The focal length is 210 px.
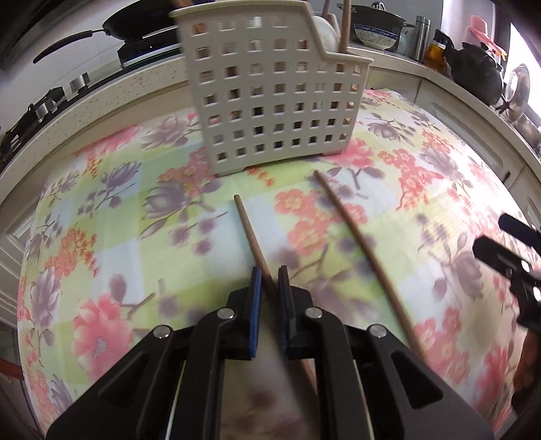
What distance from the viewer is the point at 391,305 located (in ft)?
0.381

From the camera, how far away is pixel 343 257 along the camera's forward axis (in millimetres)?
140

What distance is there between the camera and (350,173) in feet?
0.620

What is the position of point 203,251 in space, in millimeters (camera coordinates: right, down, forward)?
(-47, 20, 144)

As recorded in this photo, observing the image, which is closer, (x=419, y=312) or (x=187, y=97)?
(x=419, y=312)

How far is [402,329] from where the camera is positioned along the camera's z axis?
0.105 meters

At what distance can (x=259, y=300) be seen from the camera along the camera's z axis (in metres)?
0.092

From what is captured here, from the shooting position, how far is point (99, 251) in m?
0.142

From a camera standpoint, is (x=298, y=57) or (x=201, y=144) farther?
(x=201, y=144)

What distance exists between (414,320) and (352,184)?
5.06 inches

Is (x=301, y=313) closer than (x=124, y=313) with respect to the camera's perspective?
Yes

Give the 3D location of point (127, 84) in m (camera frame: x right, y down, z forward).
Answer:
(-0.192, -0.187, 0.186)

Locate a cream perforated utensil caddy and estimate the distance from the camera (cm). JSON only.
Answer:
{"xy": [271, 91], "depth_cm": 13.2}

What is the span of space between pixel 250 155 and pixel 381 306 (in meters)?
0.158

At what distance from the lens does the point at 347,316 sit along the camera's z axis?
0.115m

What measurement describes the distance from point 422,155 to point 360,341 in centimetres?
26.7

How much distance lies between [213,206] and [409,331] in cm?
17.6

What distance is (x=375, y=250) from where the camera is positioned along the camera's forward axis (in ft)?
0.463
